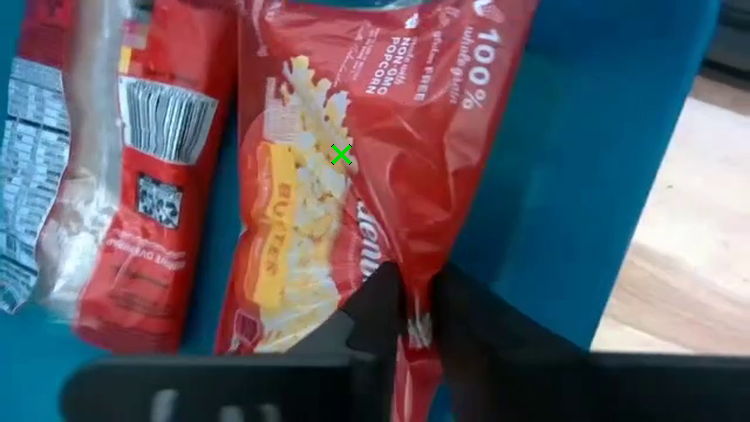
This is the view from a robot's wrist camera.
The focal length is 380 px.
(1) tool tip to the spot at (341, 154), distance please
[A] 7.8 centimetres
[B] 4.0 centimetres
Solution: B
